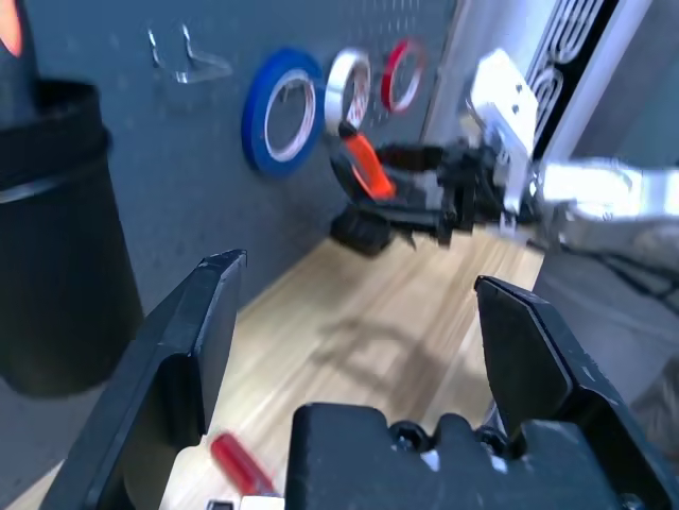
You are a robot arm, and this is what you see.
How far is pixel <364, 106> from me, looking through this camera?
about 50.1 cm
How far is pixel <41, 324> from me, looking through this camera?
about 15.7 cm
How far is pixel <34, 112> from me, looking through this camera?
about 16.7 cm
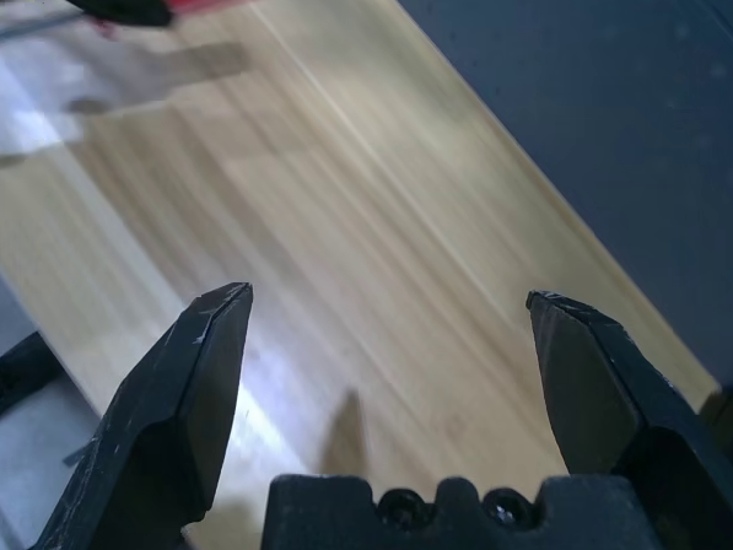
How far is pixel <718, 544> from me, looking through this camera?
about 6.7 cm
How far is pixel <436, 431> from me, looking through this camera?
about 23.5 cm
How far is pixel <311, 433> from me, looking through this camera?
about 21.6 cm
